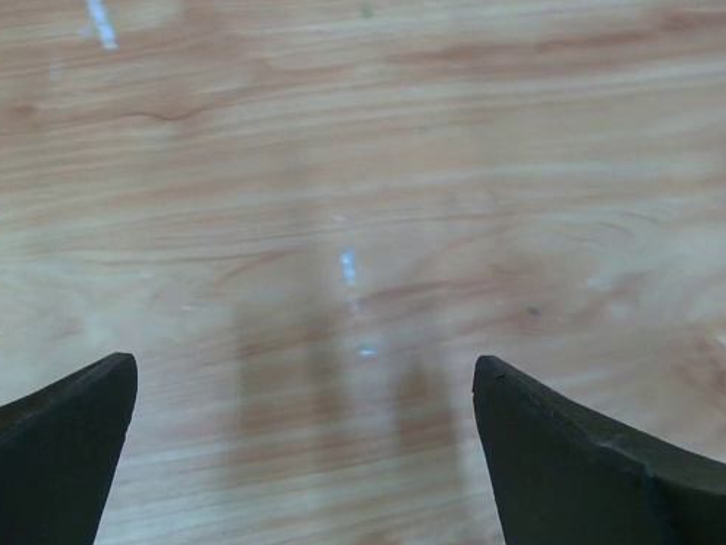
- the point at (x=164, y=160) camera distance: 21.9 cm
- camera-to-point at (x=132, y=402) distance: 14.7 cm
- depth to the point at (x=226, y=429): 20.5 cm
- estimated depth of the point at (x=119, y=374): 13.8 cm
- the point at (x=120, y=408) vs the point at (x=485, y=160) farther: The point at (x=485, y=160)
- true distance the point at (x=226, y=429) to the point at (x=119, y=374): 7.5 cm
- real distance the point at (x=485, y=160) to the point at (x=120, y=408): 16.0 cm
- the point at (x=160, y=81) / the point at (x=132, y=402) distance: 13.6 cm
